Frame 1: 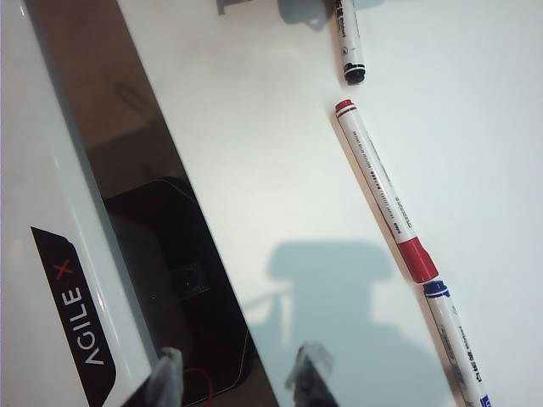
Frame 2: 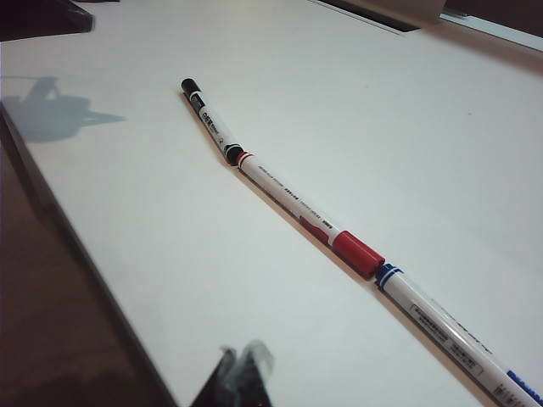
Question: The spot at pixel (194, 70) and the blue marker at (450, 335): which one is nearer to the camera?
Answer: the blue marker at (450, 335)

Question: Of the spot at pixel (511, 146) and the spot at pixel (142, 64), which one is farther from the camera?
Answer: the spot at pixel (142, 64)

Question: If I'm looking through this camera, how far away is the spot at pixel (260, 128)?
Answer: 37.2 centimeters

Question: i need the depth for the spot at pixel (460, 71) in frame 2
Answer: 52.2 centimeters

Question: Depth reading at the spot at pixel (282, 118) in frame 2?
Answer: 39.0 centimeters

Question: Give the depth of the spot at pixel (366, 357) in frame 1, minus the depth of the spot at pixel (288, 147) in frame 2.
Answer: -6.8 centimeters

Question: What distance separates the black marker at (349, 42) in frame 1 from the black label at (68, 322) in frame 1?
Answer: 30.1 centimeters

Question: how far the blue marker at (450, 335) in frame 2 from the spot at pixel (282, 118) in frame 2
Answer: 25.6 centimeters

